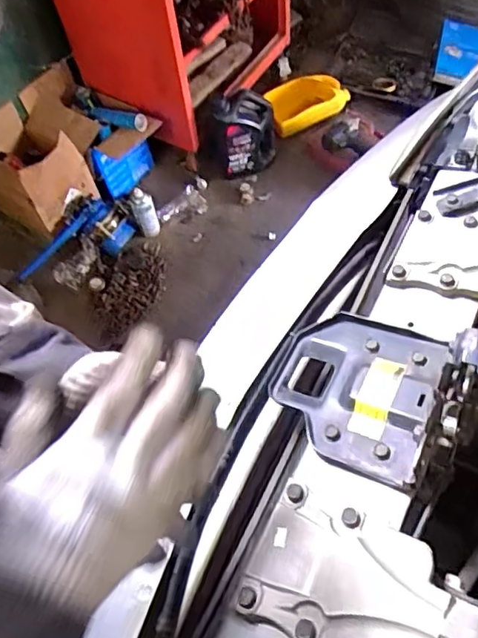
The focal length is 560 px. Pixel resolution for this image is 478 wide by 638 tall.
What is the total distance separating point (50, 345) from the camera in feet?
1.33

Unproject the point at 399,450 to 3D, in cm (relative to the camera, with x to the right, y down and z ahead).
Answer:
(14.8, 11.9, 51.7)

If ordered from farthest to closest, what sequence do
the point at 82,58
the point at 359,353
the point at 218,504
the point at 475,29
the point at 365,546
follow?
the point at 475,29, the point at 82,58, the point at 218,504, the point at 359,353, the point at 365,546

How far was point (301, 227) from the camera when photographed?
94.5 centimetres

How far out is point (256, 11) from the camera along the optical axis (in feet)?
7.19

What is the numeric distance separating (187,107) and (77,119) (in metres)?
0.38

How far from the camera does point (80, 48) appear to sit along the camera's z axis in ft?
5.75

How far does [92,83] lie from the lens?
5.973 ft

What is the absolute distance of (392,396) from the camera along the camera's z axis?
1.791 ft

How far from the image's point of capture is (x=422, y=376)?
0.55m

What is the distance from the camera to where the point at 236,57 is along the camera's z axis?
79.34 inches

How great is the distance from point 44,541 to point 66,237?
1541 millimetres

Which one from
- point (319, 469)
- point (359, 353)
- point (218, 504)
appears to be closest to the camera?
point (319, 469)

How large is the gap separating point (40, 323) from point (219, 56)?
1.89 metres

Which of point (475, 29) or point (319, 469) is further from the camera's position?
point (475, 29)

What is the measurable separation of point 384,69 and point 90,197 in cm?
134.3

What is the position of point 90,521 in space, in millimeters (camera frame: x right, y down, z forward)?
(-83, 113, 329)

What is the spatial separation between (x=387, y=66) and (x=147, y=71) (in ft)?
3.61

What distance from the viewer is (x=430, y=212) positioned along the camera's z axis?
671 millimetres

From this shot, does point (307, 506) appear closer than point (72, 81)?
Yes

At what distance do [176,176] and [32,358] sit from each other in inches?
67.80

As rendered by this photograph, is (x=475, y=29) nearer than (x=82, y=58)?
No

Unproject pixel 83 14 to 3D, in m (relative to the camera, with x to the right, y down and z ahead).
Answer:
(-0.471, -0.921, 1.634)
